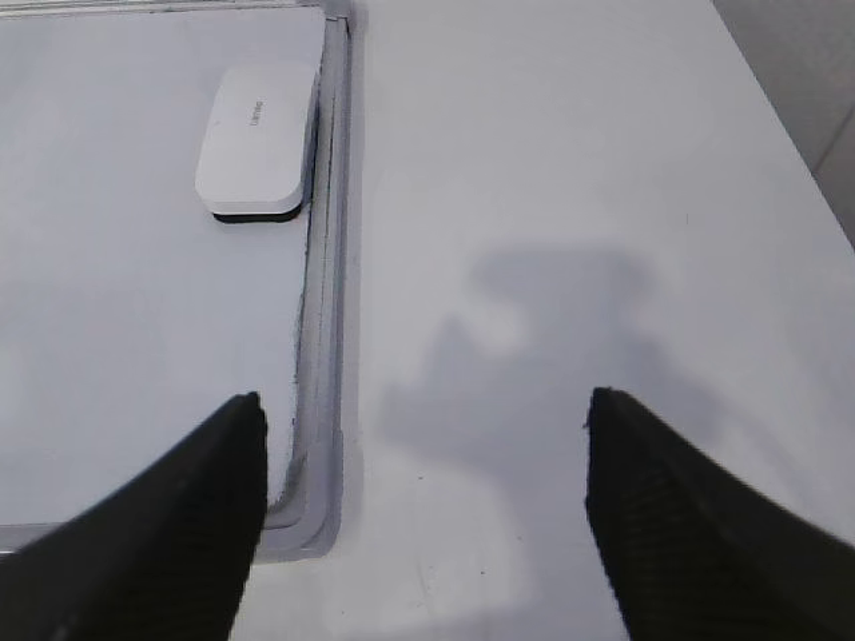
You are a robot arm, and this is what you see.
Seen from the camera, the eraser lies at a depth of 399 millimetres.
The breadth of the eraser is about 64 millimetres.
